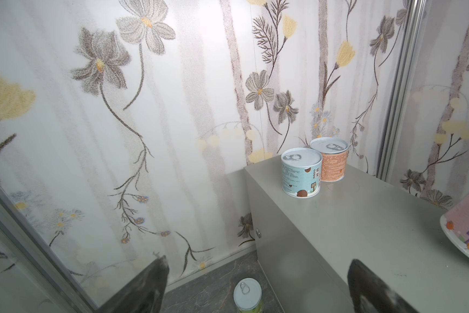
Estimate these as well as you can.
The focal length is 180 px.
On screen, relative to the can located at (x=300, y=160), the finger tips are lower.
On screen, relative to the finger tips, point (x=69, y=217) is higher.
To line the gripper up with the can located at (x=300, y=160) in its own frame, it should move 3.3 inches right and 2.3 inches down.
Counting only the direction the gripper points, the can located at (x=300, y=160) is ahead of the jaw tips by 9.2 inches.
